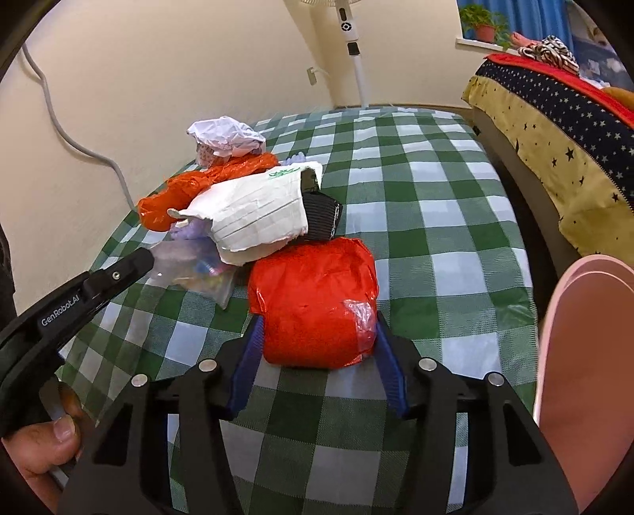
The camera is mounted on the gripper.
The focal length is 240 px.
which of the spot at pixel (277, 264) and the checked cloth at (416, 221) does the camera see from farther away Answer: The checked cloth at (416, 221) is farther.
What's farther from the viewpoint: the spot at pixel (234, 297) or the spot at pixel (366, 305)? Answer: I'd go with the spot at pixel (234, 297).
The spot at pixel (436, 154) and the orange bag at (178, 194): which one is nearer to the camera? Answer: The orange bag at (178, 194).
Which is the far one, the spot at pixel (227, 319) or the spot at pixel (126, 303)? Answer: The spot at pixel (126, 303), I'd say.
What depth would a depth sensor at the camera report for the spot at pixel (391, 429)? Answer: It's 8.9 centimetres away.
